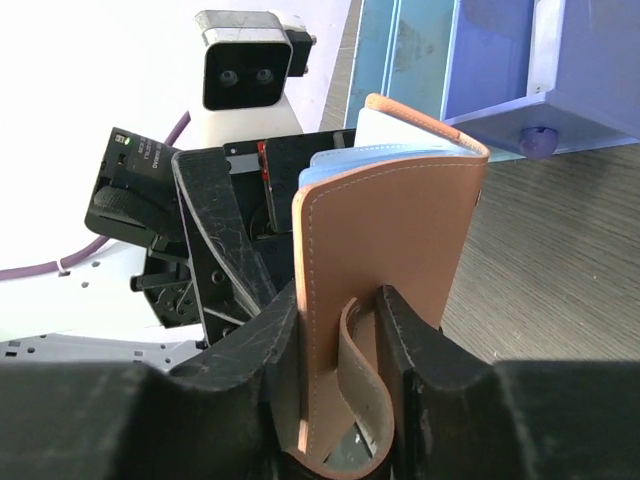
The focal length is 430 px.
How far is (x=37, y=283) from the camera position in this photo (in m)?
0.33

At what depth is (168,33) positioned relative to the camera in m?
0.62

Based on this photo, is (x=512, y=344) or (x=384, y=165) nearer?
(x=384, y=165)

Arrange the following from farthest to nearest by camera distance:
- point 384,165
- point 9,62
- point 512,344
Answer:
1. point 9,62
2. point 512,344
3. point 384,165

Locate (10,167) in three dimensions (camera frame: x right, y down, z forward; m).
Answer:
(-0.436, -0.102, 0.639)

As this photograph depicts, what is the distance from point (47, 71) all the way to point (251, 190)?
55.3cm

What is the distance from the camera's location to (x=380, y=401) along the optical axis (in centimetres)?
9.9

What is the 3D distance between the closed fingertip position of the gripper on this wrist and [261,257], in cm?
5.5

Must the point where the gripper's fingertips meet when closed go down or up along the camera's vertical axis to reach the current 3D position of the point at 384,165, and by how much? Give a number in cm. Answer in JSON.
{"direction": "up", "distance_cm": 3.7}

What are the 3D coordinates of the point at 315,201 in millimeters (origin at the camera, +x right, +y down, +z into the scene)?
(-1, -9, 106)

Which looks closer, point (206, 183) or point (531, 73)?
point (206, 183)

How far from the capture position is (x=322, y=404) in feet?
0.44

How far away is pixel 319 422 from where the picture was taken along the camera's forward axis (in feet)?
0.45

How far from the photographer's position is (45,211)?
67.4cm

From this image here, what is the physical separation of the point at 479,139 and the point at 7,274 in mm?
342

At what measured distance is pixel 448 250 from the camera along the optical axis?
14.9cm

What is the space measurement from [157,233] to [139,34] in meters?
0.45

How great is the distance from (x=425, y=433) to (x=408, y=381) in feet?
0.05

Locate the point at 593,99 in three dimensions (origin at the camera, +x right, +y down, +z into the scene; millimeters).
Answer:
(121, -62, 182)

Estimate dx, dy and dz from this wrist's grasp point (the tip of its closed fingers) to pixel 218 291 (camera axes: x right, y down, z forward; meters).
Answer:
(-0.056, 0.007, 0.062)

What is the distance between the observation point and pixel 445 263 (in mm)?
152

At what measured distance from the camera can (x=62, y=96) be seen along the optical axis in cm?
62.1

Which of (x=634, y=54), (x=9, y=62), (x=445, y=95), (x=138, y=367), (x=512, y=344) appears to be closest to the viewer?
(x=138, y=367)

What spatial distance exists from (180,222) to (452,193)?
20.0cm

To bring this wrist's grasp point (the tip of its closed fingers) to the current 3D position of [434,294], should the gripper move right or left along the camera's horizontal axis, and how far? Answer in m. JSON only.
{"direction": "right", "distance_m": 0.034}

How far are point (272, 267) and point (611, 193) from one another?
178mm

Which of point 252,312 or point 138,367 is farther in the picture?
point 252,312
